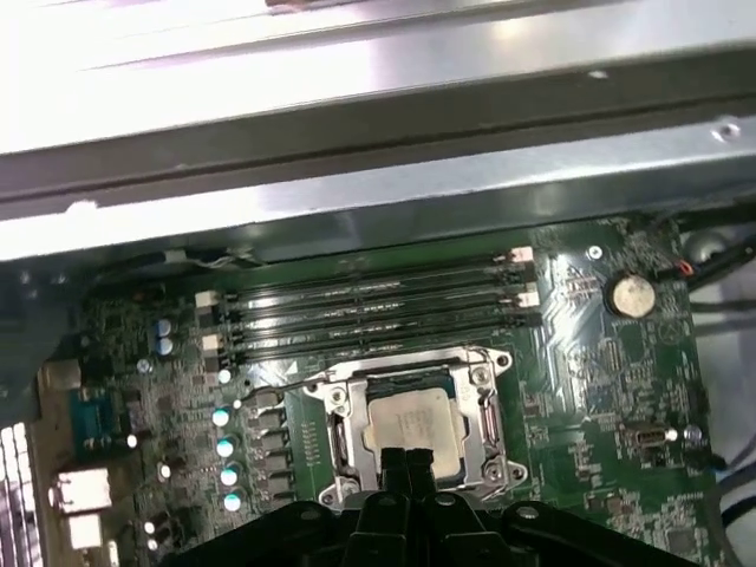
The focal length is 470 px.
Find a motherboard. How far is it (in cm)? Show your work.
Location: (528, 354)
Edge pixels: (77, 453), (702, 388)
Size in the image = sqrt((702 - 77)^2 + (453 - 388)^2) = 628 px
Physical size ≈ 30.1 cm
Distance from the camera = focal length * physical size / size in the image = 470 * 30.1 / 628 = 22.5 cm
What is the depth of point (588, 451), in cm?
22.8
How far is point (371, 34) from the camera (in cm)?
25.9
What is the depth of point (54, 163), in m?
0.083
